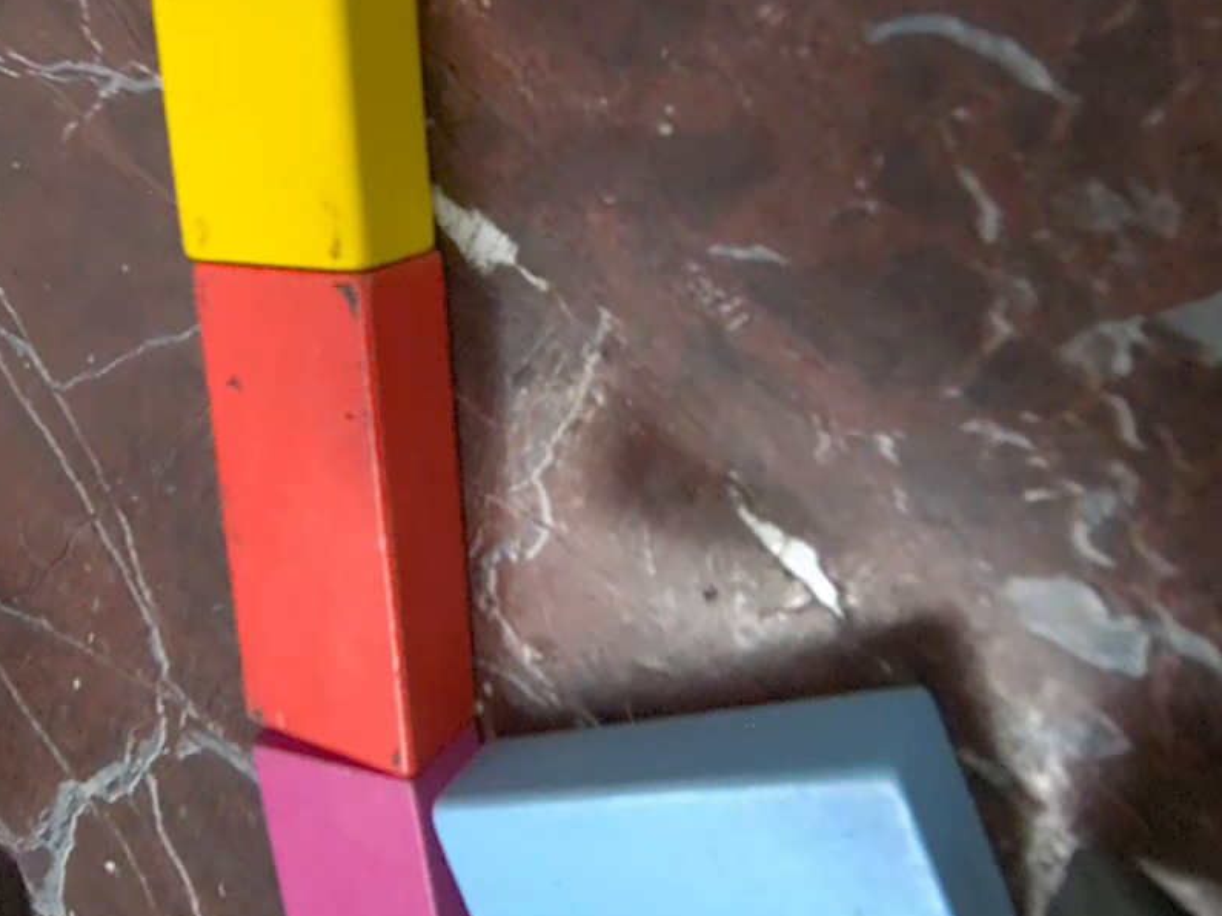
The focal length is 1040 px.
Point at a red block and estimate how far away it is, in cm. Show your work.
Position in the image: (328, 346)
Edge pixels: (318, 271), (361, 763)
Size in pixels = √((361 − 318)² + (763 − 271)²) = 494 px
Physical size ≈ 6.0 cm
Depth = focal length × physical size ÷ size in pixels = 1040 × 6.0 ÷ 494 = 12.6 cm
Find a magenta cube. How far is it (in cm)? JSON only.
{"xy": [368, 890], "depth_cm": 13.8}
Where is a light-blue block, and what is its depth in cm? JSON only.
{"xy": [717, 878], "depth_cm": 10.9}
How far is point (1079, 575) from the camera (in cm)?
9.8
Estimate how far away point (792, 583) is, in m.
0.114
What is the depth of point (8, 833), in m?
0.219
